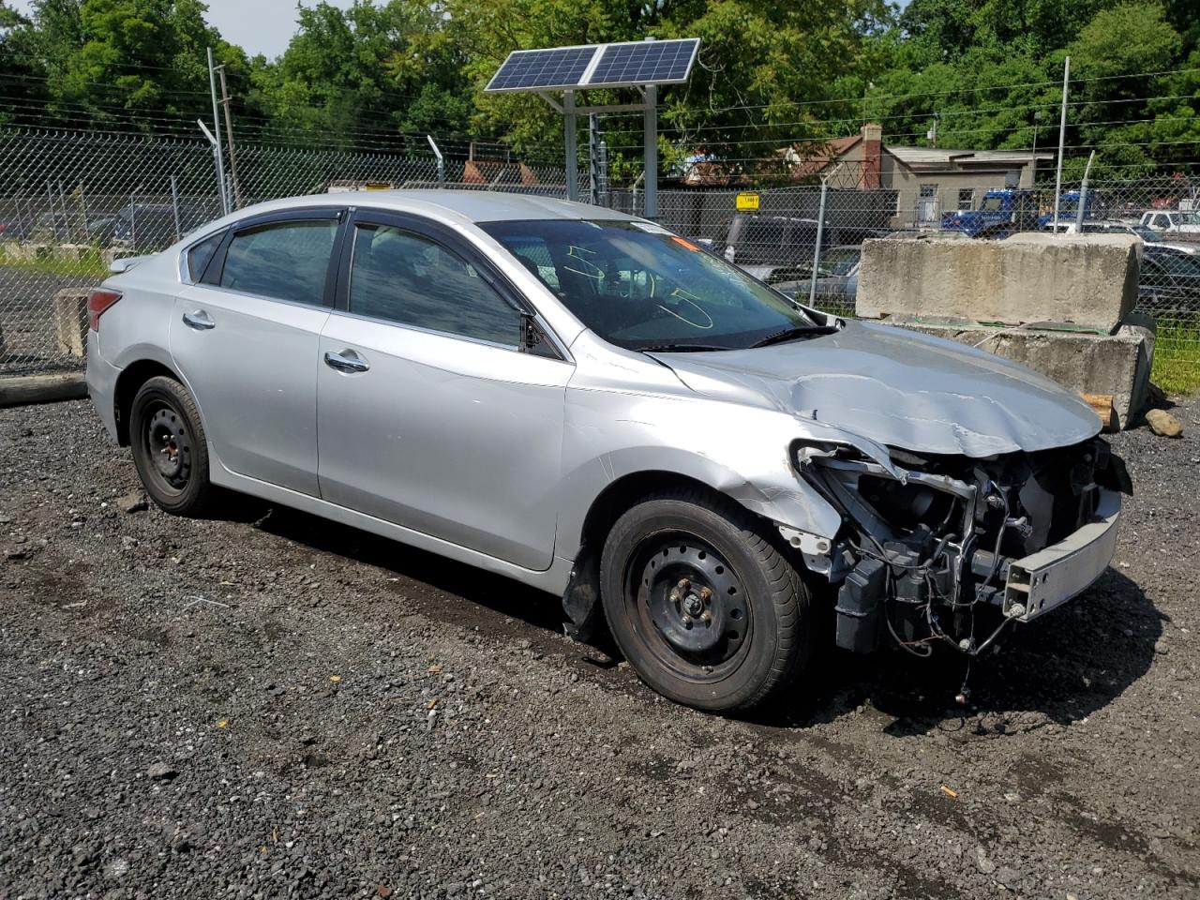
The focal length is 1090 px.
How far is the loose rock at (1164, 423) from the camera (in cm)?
794.1
